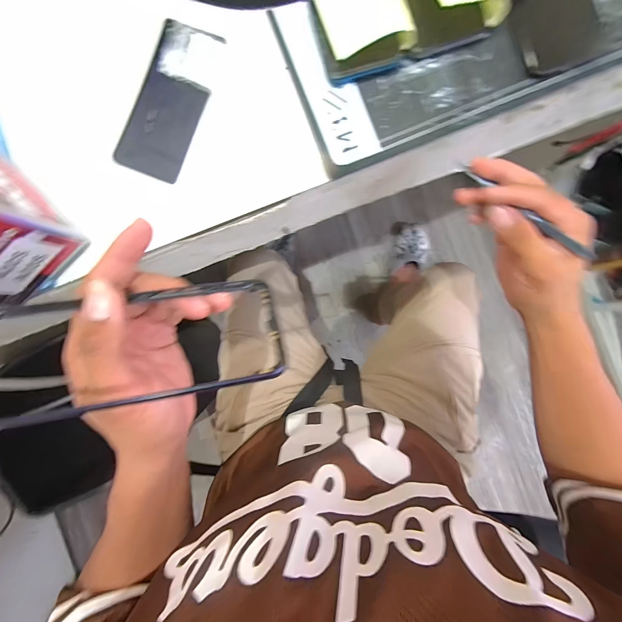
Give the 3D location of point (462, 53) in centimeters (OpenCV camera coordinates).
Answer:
(14.0, -23.9, 28.3)

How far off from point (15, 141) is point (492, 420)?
4.316ft

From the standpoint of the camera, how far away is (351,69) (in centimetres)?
27.8

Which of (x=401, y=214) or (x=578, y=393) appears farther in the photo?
(x=401, y=214)

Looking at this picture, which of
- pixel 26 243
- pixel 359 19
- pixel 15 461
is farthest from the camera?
pixel 15 461

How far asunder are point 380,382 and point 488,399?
77.6 cm

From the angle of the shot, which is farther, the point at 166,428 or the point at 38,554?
the point at 38,554

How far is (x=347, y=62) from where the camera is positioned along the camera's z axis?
0.900 feet

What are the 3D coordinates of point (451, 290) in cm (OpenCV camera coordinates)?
(24.5, -3.6, 53.2)

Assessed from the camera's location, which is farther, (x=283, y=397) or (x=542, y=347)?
(x=283, y=397)

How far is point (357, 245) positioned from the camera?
1.079 metres

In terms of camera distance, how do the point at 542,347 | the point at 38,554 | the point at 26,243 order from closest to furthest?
the point at 26,243, the point at 542,347, the point at 38,554

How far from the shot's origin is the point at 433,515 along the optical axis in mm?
214

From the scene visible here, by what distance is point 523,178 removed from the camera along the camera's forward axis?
9.85 inches

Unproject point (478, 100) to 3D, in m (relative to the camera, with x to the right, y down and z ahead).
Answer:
(0.155, -0.195, 0.282)

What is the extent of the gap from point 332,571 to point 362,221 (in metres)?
0.992

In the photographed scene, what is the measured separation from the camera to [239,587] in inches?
6.81

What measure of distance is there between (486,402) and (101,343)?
120.7cm

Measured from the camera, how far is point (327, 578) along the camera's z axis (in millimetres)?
176

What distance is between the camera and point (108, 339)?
16.7 centimetres

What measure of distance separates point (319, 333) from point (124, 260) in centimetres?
92.0

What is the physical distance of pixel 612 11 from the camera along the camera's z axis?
272 mm

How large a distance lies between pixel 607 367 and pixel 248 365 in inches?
50.06
